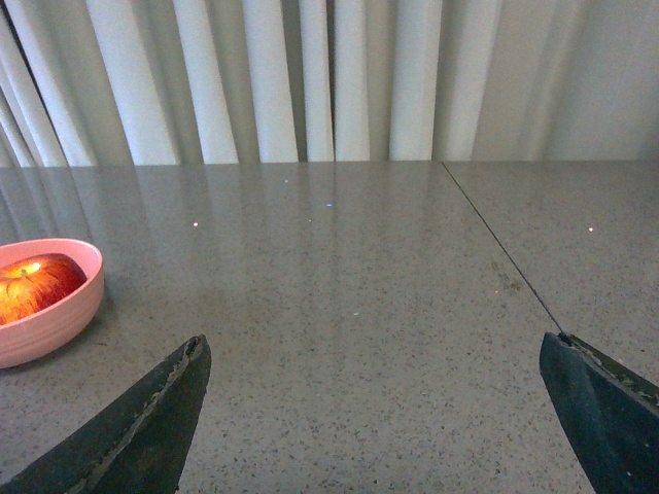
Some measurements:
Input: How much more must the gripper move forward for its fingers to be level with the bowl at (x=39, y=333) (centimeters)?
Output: About 13.5 cm, forward only.
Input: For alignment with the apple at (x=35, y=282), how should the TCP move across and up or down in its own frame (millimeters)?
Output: Move 227 mm to the left and 101 mm down.
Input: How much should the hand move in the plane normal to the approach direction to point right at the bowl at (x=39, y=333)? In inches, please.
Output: In the tool frame, pointing the fingers straight at the bowl at (x=39, y=333) calls for a shift of 8.1 in to the left and 4.6 in down.
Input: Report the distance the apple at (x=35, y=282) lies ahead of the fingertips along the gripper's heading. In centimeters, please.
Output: 17.3 cm or so.
